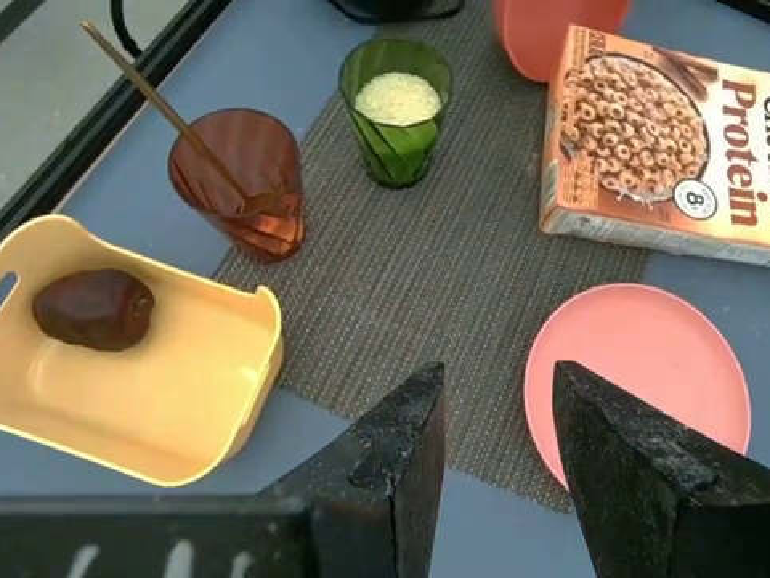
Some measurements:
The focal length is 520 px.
1. How much approach distance remains between the fingertips and the dark woven placemat @ <425, 278> in cm? Digits only.
34.8
2. What lateral offset do the fingertips have to make up to be aligned with the dark woven placemat @ <425, 278> in cm? Digits only. Count right as positive.
-4.6
